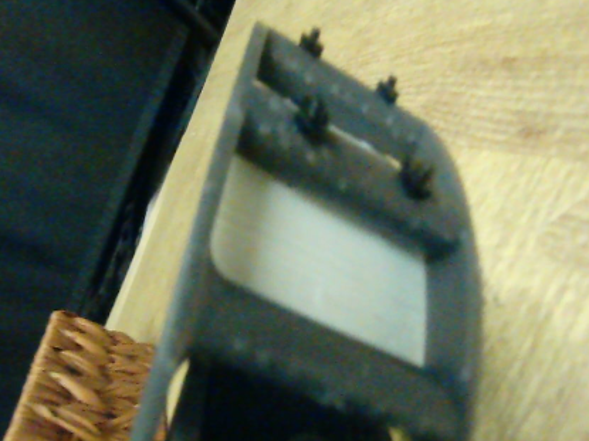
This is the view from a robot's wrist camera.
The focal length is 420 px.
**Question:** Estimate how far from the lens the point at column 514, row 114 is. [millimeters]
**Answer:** approx. 119 mm

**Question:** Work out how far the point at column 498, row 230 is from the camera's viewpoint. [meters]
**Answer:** approx. 0.108 m

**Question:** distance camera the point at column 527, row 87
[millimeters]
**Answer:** approx. 119 mm

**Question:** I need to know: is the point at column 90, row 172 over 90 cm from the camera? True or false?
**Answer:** false

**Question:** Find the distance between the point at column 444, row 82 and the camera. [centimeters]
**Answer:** approx. 14.8 cm

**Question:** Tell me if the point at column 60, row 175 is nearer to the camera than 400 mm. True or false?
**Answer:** false

